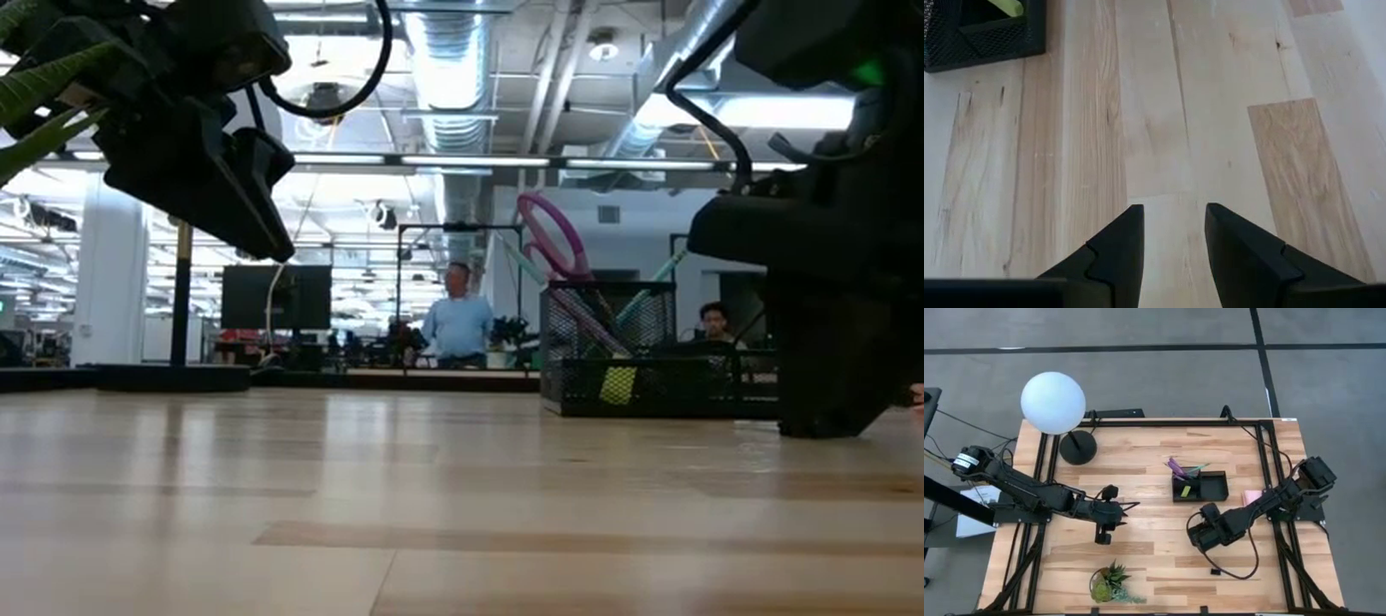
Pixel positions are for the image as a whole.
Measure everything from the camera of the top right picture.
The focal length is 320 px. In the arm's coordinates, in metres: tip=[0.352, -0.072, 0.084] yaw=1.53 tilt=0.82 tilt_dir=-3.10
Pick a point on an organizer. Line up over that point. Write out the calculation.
Organizer: pixel (951, 26)
Going straight down, the gripper lands at: (1179, 265)
Error right in the image ≈ -0.159 m
Error up in the image ≈ 0.164 m
Image right, in the arm's axes = (cos(yaw), sin(yaw)) = (cos(1.53), sin(1.53)) = (0.041, 0.999)
Image up, in the arm's axes = (-sin(yaw), cos(yaw)) = (-0.999, 0.041)
Move = error right · image right + error up · image up = -0.159 · (0.041, 0.999) + 0.164 · (-0.999, 0.041) = (-0.170, -0.152) m
Target = tip + move = (0.352, -0.072) + (-0.170, -0.152) = (0.182, -0.224) m
Length of the move = √((-0.170)² + (-0.152)²) = 0.228 m
Already lined up (within 0.02 m)? 0.228 ≥ 0.02, so no
